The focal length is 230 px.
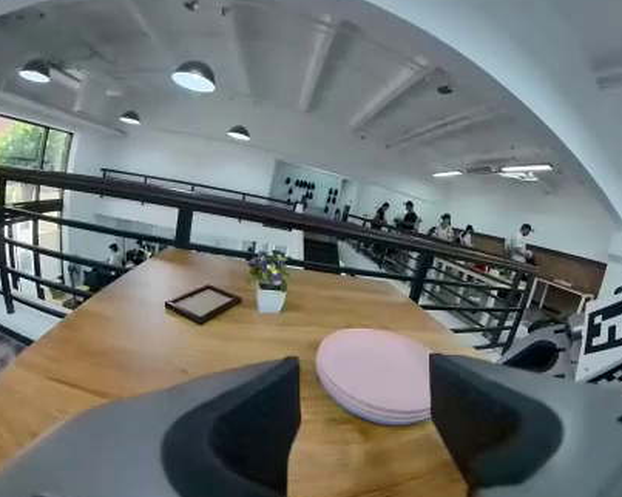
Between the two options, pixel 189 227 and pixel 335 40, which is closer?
pixel 189 227

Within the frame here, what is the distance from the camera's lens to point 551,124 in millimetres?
1103

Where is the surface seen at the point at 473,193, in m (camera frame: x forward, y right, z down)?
(5.028, 4.160, -1.470)

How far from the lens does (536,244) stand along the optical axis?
3637 mm

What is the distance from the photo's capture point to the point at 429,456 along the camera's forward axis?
0.233 metres

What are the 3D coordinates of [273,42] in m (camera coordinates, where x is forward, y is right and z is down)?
(3.060, -0.743, -3.259)

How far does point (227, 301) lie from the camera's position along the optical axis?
58.5cm

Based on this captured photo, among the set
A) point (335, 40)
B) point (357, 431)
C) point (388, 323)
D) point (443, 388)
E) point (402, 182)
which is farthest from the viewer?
point (402, 182)

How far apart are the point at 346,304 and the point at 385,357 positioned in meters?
0.286

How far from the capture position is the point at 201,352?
0.394 meters

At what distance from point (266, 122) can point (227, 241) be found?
2961mm

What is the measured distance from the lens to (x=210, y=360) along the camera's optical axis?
1.247ft

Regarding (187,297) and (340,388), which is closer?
(340,388)

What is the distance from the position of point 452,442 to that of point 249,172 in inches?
246.01

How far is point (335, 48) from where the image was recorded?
2949 mm

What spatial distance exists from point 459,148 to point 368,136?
230.1 centimetres

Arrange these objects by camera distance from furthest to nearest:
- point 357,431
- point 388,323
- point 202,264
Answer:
point 202,264
point 388,323
point 357,431

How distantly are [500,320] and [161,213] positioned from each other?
6.508 m

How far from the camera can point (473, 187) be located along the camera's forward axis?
501.8cm

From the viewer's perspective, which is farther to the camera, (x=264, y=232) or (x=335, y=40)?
(x=264, y=232)

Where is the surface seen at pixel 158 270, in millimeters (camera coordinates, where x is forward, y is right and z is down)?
(669, -463, 66)

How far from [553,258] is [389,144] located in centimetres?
470.5

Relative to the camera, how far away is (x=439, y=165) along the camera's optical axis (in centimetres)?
533.0
